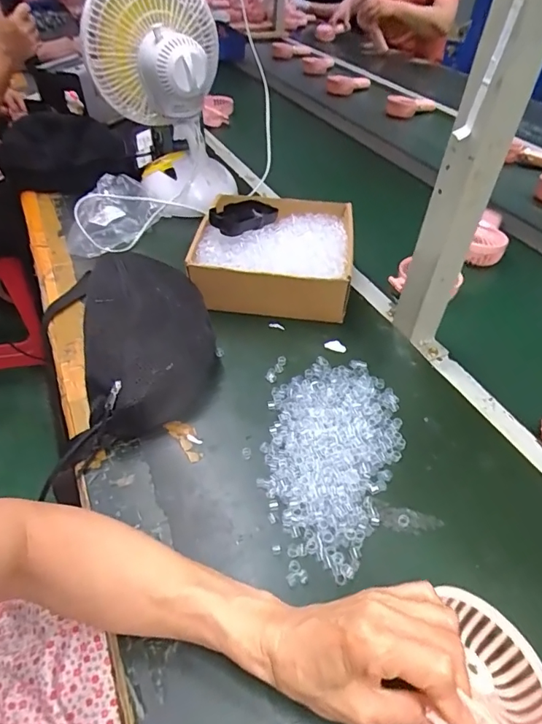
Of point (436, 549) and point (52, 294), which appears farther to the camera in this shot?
point (52, 294)

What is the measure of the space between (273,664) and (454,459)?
0.256 m

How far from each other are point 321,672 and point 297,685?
0.86 inches

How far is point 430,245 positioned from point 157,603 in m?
0.425

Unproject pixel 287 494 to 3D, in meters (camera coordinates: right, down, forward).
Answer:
(0.014, 0.118, 0.421)

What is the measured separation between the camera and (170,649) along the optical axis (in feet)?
1.129

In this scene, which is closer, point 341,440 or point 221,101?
point 341,440

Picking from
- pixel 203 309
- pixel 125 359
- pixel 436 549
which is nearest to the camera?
pixel 436 549

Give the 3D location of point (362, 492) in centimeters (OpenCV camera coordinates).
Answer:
(8.3, 11.7, 42.6)

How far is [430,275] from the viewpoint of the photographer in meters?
0.526

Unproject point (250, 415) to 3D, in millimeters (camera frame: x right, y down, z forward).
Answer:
(-21, 56, 491)

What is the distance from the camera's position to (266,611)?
314mm

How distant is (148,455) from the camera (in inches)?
18.06

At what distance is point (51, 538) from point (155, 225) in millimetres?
551

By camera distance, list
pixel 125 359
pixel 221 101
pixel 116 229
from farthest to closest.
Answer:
1. pixel 221 101
2. pixel 116 229
3. pixel 125 359

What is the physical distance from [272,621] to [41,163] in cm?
85.1

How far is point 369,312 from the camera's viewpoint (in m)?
0.608

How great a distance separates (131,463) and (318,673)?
251 mm

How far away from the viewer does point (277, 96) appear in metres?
1.376

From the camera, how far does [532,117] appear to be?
4.257ft

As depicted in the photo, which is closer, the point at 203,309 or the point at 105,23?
the point at 203,309

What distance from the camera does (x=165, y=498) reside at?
16.65 inches

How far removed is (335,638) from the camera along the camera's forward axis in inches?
10.84
